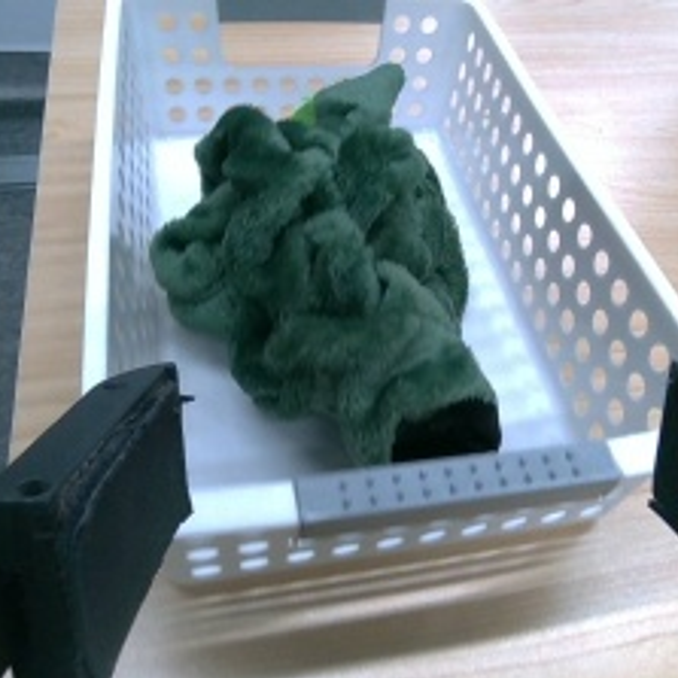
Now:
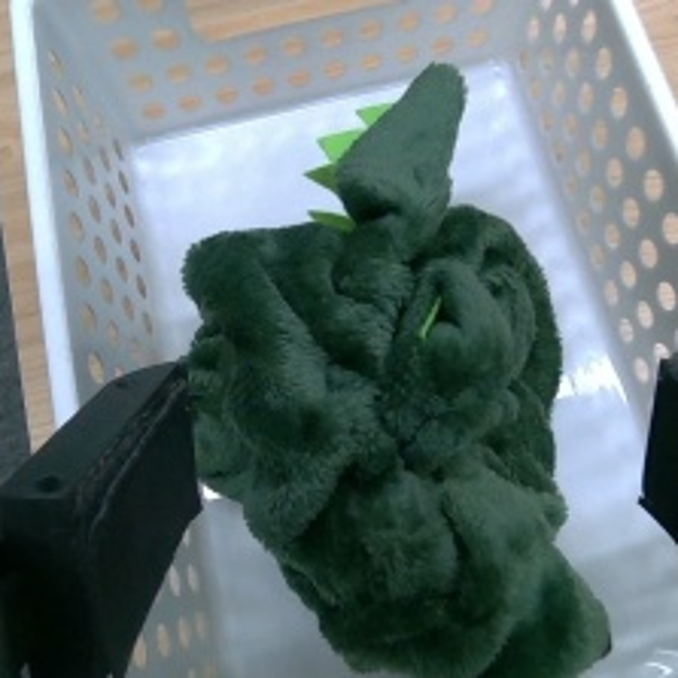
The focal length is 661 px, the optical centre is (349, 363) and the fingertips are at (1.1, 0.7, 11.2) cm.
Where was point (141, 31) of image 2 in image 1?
[185, 45]
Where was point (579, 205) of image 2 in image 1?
[492, 217]
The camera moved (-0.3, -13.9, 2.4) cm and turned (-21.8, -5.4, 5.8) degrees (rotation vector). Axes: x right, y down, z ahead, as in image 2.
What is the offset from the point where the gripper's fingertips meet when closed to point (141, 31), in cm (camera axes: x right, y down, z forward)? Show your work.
Same point in image 1: (185, 45)
Lens distortion: small
Corrected for the turn = (185, 45) rotated by (21.8, 5.4, -5.8) degrees = (154, -318)
Disparity in y = -318 - 31 = -349 px
Pixels from centre = -318 - 363 = -681 px
Depth = (focal length * move down - pixels from centre * move ahead) / disparity = (661 * (-13.9) - (-681) * 2.4) / (-349) = (-9187.9 - (-1634.4)) / (-349) = -7553.5 / (-349) = 21.6 cm
Right of the camera = (x - centre x) * depth / focal length = (141 - 349) * 21.6 / 661 = -6.8 cm
Down from the camera = (y - centre y) * depth / focal length = (31 - 363) * 21.6 / 661 = -10.8 cm
Offset = (right, down, depth) - fingertips = (-6.8, -10.8, 21.6) - (1.1, 0.7, 11.2) = (-7.9, -11.5, 10.4) cm
Between the fingers? no
